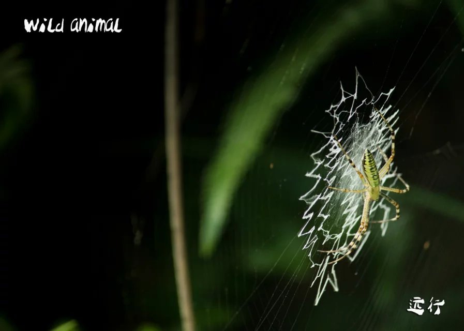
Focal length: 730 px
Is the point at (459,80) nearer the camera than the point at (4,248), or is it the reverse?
The point at (4,248)

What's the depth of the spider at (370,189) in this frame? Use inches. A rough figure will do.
6in

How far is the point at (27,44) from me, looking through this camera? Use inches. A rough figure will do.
6in

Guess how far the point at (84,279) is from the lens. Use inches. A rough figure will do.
7in

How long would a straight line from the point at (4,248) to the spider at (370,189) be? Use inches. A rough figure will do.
3in

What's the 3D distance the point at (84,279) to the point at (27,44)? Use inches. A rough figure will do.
2in

